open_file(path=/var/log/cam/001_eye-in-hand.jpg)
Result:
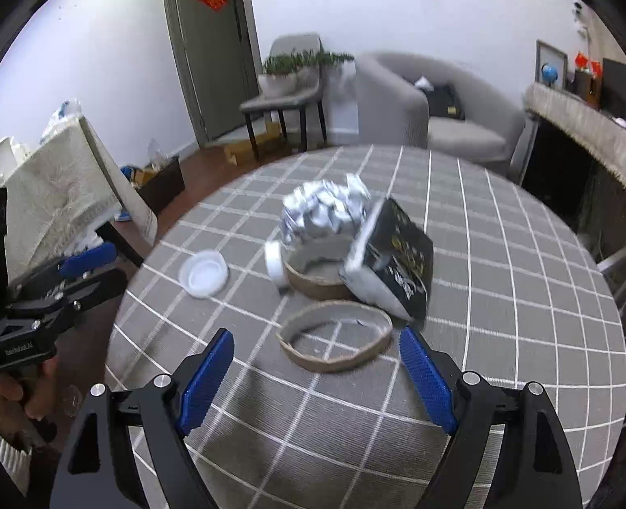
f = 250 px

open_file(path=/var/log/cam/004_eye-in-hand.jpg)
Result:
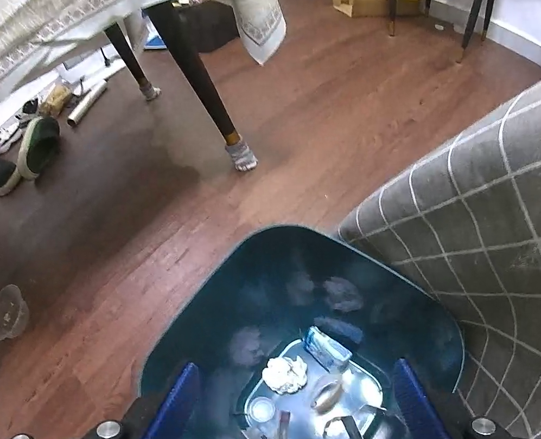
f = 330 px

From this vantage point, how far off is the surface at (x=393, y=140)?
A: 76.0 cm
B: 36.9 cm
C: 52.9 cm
A
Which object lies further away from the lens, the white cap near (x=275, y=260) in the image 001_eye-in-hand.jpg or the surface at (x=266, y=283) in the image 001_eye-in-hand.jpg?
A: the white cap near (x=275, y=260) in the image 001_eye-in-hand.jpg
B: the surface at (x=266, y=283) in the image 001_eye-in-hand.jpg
B
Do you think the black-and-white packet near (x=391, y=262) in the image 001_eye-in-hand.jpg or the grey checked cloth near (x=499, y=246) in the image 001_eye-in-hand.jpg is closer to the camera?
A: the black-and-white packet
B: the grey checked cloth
A
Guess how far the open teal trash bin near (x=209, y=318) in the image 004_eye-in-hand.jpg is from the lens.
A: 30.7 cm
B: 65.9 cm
A
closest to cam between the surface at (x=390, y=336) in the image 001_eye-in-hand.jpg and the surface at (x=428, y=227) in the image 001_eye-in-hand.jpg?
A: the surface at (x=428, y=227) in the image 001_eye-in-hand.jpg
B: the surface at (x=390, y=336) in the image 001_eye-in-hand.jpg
B
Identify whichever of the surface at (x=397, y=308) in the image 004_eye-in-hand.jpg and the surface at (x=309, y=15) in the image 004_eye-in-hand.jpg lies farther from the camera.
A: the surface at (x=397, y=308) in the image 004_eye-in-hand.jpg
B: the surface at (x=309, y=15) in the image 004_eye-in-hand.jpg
B
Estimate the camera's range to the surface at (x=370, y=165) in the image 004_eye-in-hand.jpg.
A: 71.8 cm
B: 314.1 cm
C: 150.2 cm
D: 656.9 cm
A
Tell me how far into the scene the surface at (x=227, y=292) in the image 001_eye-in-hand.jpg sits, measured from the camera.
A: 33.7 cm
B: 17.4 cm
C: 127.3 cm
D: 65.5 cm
B
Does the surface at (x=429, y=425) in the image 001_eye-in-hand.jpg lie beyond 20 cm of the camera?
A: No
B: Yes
A
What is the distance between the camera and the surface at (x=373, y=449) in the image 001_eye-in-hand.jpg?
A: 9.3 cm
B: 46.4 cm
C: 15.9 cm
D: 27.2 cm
A
